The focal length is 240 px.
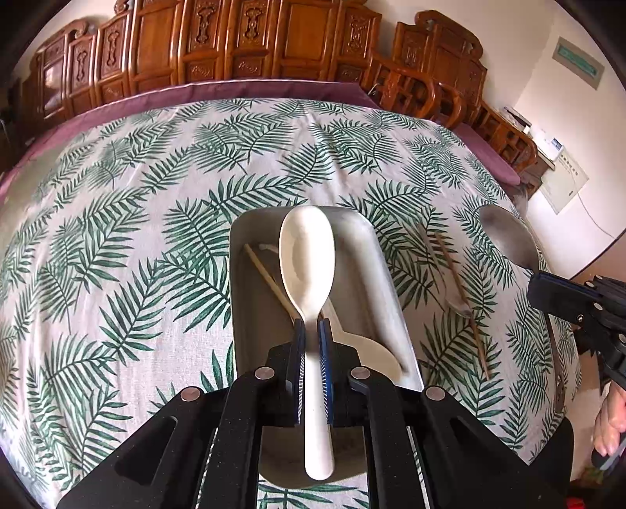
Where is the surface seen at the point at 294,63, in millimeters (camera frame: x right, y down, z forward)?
(-85, -925, 807)

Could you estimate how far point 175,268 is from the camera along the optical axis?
210mm

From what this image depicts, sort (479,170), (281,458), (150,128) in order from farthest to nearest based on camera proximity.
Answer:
(479,170), (150,128), (281,458)

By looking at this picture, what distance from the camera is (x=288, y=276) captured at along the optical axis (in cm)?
13.8

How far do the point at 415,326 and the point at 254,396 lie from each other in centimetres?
20.2

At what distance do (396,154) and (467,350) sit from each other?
35.4 cm

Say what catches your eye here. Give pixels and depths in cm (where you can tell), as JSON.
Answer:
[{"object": "white ceramic spoon", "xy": [307, 259], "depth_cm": 14.2}, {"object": "small spoon", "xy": [456, 302], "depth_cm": 25.1}, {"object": "grey tray", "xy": [240, 274]}, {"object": "fern-print cloth", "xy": [137, 235], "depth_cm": 21.7}, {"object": "chopstick", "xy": [270, 280], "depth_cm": 21.3}]

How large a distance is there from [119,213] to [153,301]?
144 millimetres

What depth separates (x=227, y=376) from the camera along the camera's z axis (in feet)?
0.564

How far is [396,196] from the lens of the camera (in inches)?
12.83

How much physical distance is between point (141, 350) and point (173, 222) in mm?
142

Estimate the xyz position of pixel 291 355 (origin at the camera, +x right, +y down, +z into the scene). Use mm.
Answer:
(-9, 36, 93)

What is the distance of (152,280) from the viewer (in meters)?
0.198

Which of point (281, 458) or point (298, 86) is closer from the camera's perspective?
point (281, 458)

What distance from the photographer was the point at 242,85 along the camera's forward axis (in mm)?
738

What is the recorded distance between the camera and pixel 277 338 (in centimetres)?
19.6

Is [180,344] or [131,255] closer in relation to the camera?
[180,344]

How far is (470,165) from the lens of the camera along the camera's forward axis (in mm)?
479
